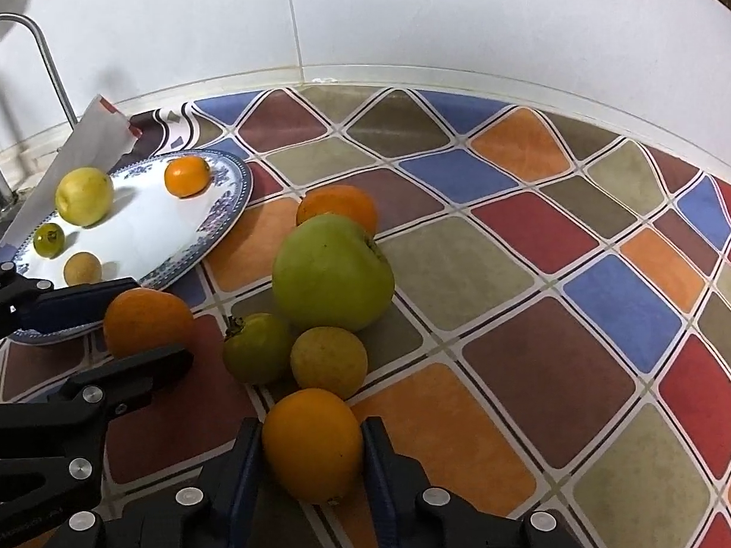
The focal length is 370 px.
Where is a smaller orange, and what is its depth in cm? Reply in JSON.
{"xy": [341, 200], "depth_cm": 16.9}
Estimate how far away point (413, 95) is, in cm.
25.2
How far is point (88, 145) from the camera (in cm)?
29.3
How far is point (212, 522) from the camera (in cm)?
7.3
